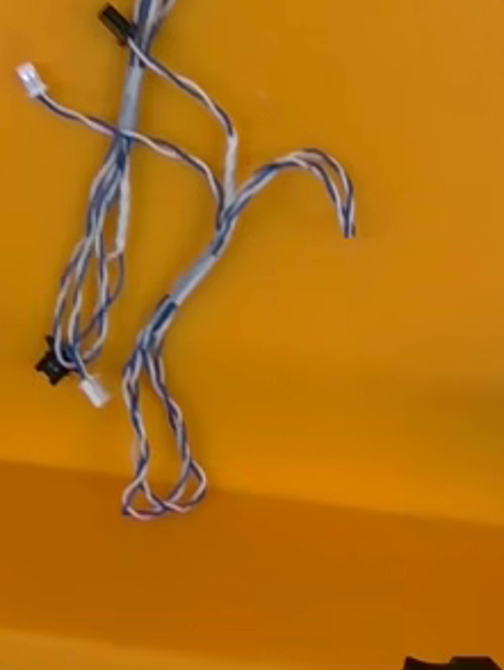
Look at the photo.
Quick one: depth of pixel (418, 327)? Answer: 26.4 cm
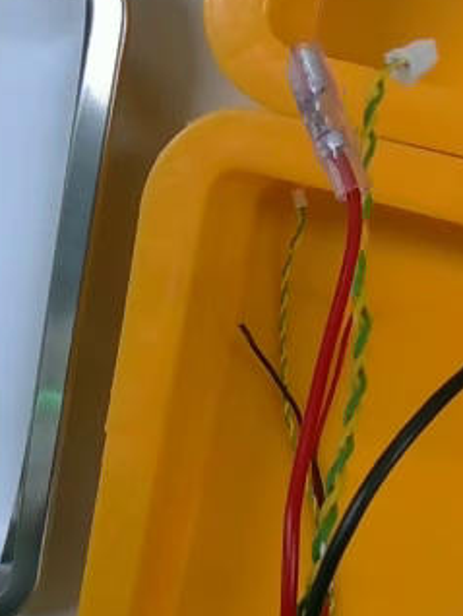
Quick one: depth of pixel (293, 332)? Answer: 26.8 cm
